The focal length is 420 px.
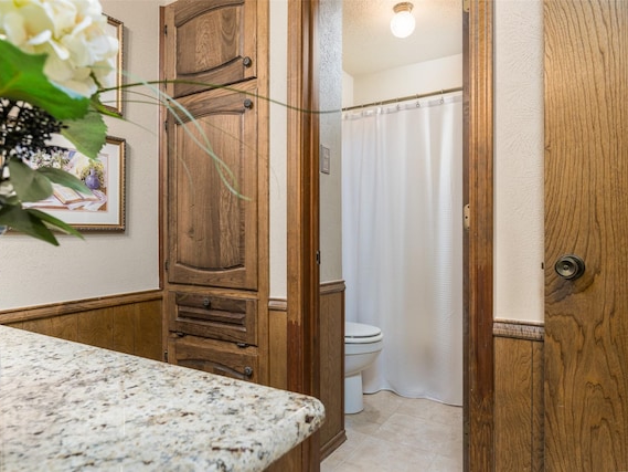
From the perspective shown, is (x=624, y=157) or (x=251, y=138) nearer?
(x=624, y=157)

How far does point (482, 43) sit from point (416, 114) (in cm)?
155

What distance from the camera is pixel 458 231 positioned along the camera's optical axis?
2.71m

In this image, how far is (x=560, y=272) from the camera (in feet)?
3.89

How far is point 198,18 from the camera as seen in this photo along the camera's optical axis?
2032 mm

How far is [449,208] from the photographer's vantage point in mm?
2724

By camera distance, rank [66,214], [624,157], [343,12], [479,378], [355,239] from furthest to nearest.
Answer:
[355,239] > [343,12] > [66,214] > [479,378] > [624,157]

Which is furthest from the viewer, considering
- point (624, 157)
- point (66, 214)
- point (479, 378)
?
point (66, 214)

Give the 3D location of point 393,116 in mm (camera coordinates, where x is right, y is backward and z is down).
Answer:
(549, -2925, -827)

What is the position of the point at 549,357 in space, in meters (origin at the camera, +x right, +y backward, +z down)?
(0.67, -1.21, 0.34)

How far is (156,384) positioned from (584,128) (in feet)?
4.02

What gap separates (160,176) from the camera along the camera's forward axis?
2.17 metres

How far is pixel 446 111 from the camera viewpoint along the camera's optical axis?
8.95 ft

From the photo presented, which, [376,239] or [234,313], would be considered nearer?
[234,313]

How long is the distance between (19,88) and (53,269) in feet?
5.48

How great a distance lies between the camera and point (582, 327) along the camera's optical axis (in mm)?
1166

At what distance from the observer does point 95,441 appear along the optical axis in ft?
1.53

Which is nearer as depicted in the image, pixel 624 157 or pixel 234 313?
pixel 624 157

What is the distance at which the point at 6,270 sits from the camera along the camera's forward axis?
160 centimetres

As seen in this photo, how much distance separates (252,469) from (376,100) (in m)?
3.32

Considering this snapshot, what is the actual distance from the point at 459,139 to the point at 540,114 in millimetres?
1493

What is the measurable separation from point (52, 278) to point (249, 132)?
3.47 ft

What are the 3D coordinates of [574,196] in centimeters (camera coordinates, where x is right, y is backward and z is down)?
(72, -118, -11)
